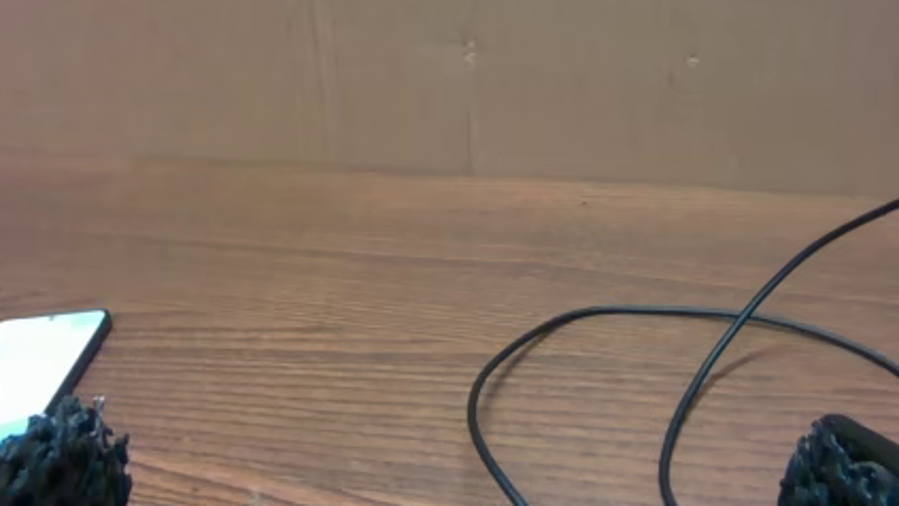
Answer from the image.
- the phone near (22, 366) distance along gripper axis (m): 0.253
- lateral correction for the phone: left
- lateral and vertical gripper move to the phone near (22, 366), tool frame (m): left: 0.268; down: 0.190
